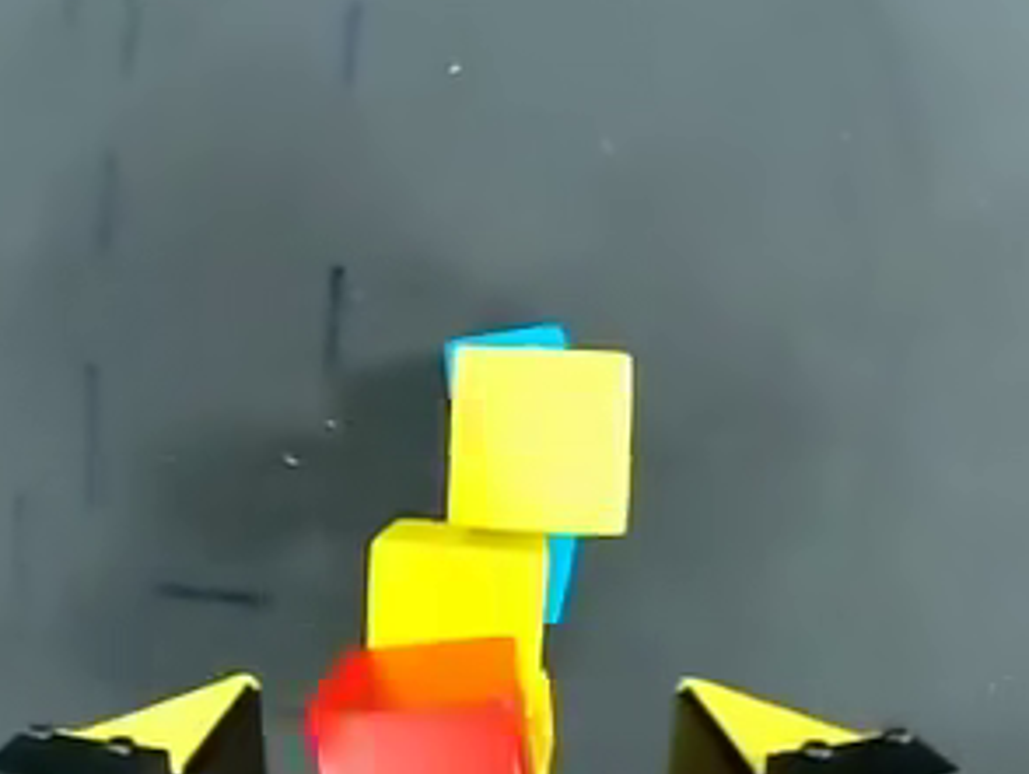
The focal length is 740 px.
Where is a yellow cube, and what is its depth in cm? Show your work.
Location: (544, 418)
Endpoints: (449, 437), (628, 444)
Size in pixels = sqrt((628 - 449)**2 + (444 - 437)**2) = 179 px
True size ~ 3.0 cm
Depth = focal length * true size / size in pixels = 740 * 3.0 / 179 = 12.4 cm
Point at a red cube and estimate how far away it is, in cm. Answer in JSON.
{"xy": [418, 723], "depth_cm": 9.4}
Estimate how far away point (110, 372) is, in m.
0.221
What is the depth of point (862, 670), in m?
0.202
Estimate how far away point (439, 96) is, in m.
0.212
